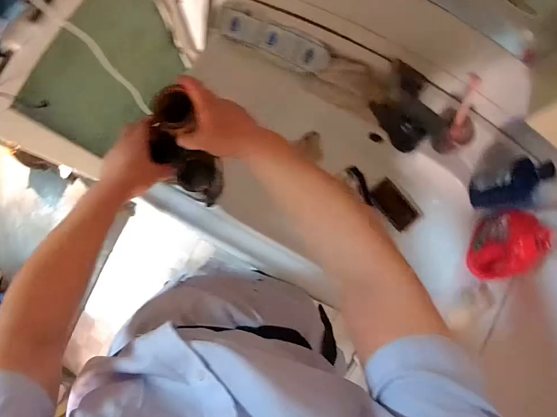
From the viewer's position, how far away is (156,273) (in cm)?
124.9

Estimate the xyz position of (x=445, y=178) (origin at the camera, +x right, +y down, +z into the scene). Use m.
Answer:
(0.366, -0.063, 0.702)

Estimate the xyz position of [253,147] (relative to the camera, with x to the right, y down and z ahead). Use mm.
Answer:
(-29, -73, 417)

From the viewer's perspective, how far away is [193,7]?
0.646 meters

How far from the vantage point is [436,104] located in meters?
0.612

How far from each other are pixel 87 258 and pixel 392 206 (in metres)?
0.649

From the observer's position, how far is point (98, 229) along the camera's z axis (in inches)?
13.76

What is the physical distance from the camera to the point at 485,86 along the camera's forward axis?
54.4 centimetres

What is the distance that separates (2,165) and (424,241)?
5.789 ft

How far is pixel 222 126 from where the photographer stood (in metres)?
0.423

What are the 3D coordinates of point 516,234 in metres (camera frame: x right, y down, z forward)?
(0.402, 0.047, 0.490)

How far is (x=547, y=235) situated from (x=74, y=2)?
0.848 meters

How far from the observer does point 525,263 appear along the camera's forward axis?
476mm

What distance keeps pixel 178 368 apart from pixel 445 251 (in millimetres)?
612

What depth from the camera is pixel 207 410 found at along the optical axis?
0.780 ft

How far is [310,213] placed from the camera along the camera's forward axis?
1.151 feet
